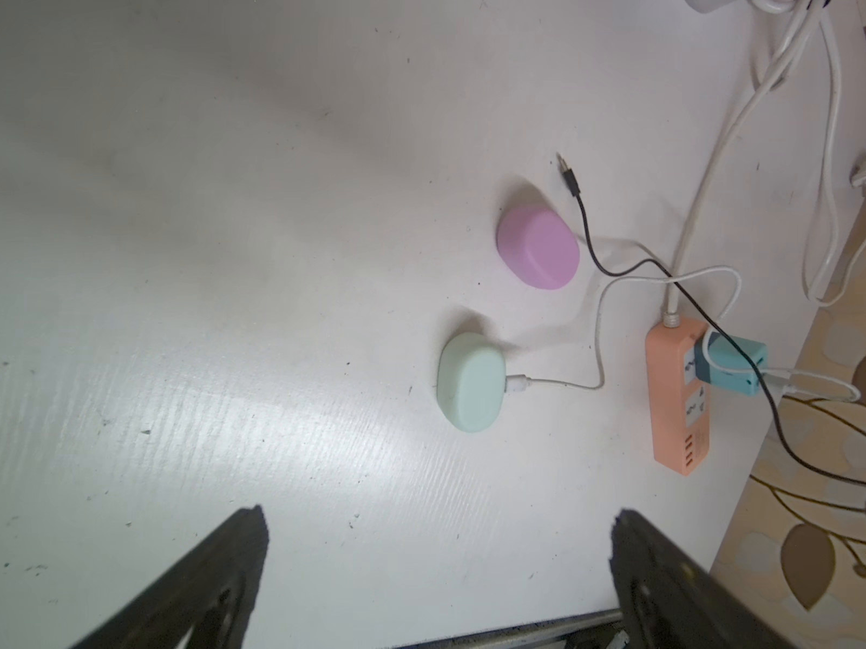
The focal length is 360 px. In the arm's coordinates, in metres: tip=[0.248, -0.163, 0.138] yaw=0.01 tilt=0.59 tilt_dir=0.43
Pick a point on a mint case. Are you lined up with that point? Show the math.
Mint case: at (470, 381)
Going straight down, the gripper lands at: (317, 372)
Gap right in the image ≈ 0.087 m
Gap up in the image ≈ -0.016 m
Image right, in the arm's axes = (cos(yaw), sin(yaw)) = (cos(0.01), sin(0.01)) = (1.000, 0.010)
Image up, in the arm's axes = (-sin(yaw), cos(yaw)) = (-0.010, 1.000)
Move = gap right × image right + gap up × image up = 0.087 × (1.000, 0.010) + (-0.016) × (-0.010, 1.000) = (0.087, -0.015) m
Goal = tip + move = (0.248, -0.163) + (0.087, -0.015) = (0.335, -0.178) m
Distance to move = √(0.087² + (-0.015)²) = 0.088 m
Lined up (within 0.02 m)? 0.088 ≥ 0.02, so no
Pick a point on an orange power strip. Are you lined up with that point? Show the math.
Orange power strip: at (680, 404)
Going straight down, the gripper lands at: (317, 372)
Gap right in the image ≈ 0.317 m
Gap up in the image ≈ -0.078 m
Image right, in the arm's axes = (cos(yaw), sin(yaw)) = (cos(0.01), sin(0.01)) = (1.000, 0.010)
Image up, in the arm's axes = (-sin(yaw), cos(yaw)) = (-0.010, 1.000)
Move = gap right × image right + gap up × image up = 0.317 × (1.000, 0.010) + (-0.078) × (-0.010, 1.000) = (0.318, -0.075) m
Goal = tip + move = (0.248, -0.163) + (0.318, -0.075) = (0.566, -0.238) m
Distance to move = √(0.318² + (-0.075)²) = 0.327 m
Lined up (within 0.02 m)? 0.327 ≥ 0.02, so no
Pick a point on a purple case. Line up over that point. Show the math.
Purple case: at (538, 246)
Going straight down, the gripper lands at: (317, 372)
Gap right in the image ≈ 0.128 m
Gap up in the image ≈ 0.062 m
Image right, in the arm's axes = (cos(yaw), sin(yaw)) = (cos(0.01), sin(0.01)) = (1.000, 0.010)
Image up, in the arm's axes = (-sin(yaw), cos(yaw)) = (-0.010, 1.000)
Move = gap right × image right + gap up × image up = 0.128 × (1.000, 0.010) + 0.062 × (-0.010, 1.000) = (0.127, 0.063) m
Goal = tip + move = (0.248, -0.163) + (0.127, 0.063) = (0.375, -0.100) m
Distance to move = √(0.127² + 0.063²) = 0.142 m
Lined up before the move (within 0.02 m)? 0.142 ≥ 0.02, so no
